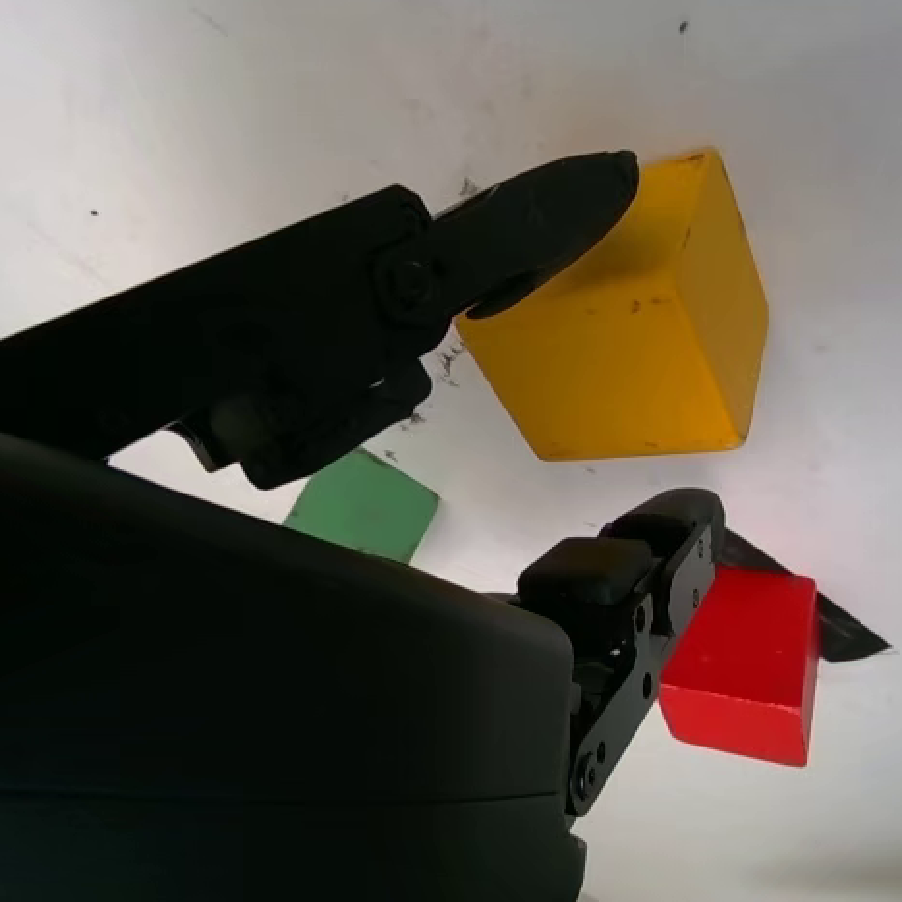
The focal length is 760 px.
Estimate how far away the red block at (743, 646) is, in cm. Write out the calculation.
True size ≈ 6.0 cm
Edge pixels: (730, 751), (753, 573)
Apparent size = √((753 − 730)² + (751 − 573)²) = 179 px
Depth = focal length × true size / apparent size = 760 × 6.0 / 179 = 25.5 cm
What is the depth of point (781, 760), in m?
0.248
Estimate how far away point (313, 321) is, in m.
0.084
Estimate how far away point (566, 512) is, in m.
0.273
